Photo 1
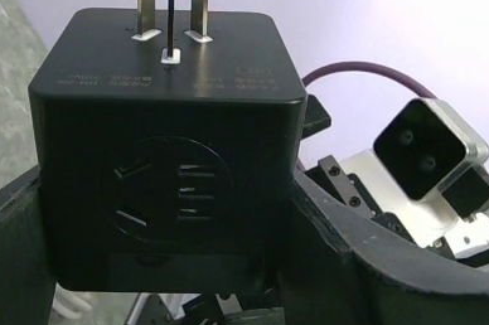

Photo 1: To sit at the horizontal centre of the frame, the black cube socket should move right.
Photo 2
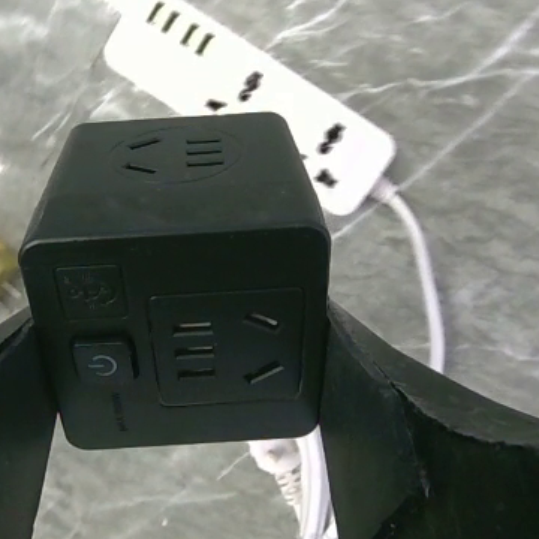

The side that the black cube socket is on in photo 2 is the left.
